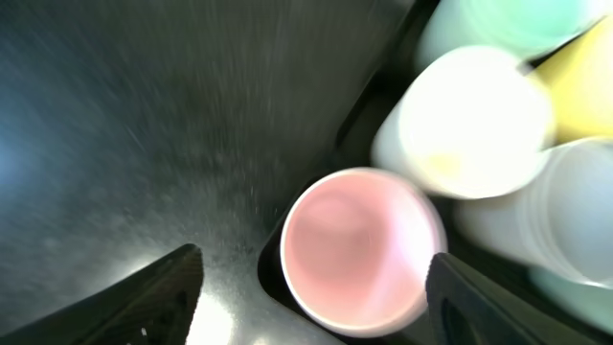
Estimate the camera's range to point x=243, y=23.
Roughly 0.259 meters from the viewpoint.
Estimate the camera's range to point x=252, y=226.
Roughly 0.232 meters from the viewpoint.
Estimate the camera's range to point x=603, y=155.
Roughly 0.179 meters from the viewpoint.
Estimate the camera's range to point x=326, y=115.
Roughly 0.256 meters from the viewpoint.
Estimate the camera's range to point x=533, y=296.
Roughly 0.228 meters from the viewpoint.
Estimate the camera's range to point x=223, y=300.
Roughly 0.221 meters from the viewpoint.
